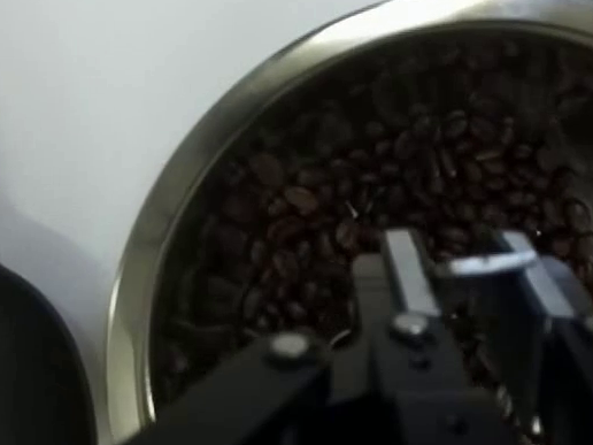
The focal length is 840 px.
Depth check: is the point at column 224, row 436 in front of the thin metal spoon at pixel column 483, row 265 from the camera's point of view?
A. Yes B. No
A. Yes

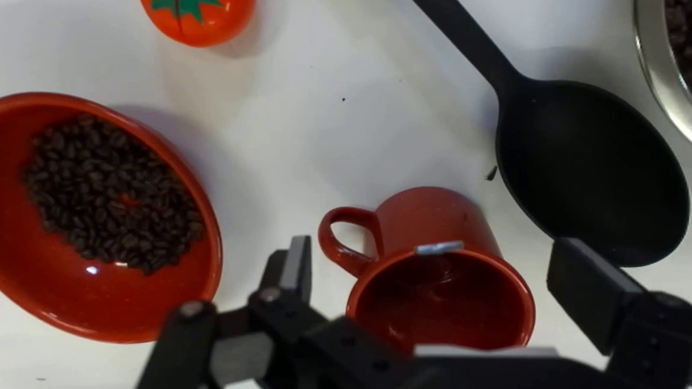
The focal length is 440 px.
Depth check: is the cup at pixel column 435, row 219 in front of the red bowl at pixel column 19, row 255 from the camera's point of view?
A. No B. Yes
B. Yes

